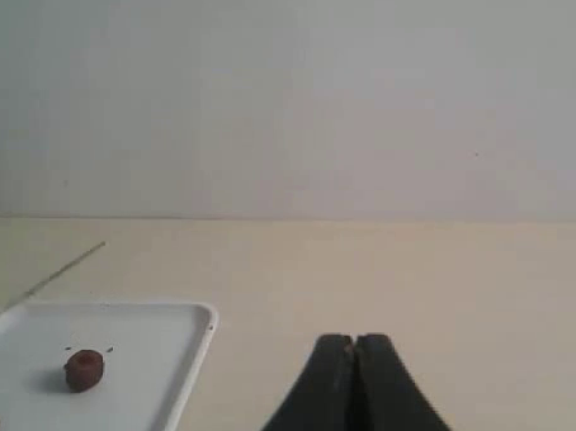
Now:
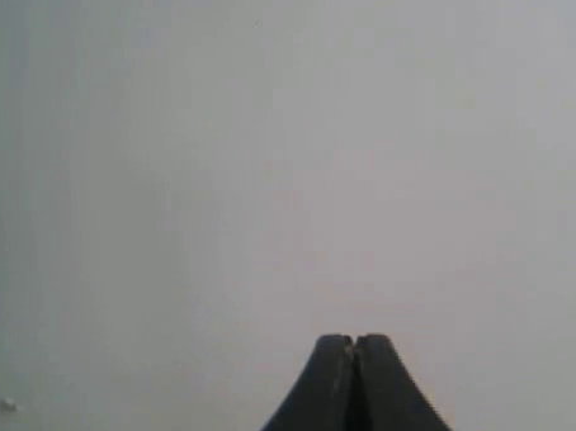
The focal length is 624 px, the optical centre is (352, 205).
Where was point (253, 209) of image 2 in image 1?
out of view
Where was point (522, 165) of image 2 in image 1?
out of view
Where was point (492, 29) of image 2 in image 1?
out of view
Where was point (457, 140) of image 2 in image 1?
out of view
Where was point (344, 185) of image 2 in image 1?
out of view
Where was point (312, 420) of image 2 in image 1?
on the gripper
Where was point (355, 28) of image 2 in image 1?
out of view
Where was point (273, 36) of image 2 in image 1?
out of view
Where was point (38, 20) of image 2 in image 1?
out of view
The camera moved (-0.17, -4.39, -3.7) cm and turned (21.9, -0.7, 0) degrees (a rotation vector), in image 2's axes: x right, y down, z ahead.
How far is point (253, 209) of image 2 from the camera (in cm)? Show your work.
In image 1: out of view, so can't triangulate
Depth by eye: about 53.2 cm
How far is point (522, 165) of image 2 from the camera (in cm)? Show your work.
In image 1: out of view, so can't triangulate
Depth by eye: about 53.3 cm
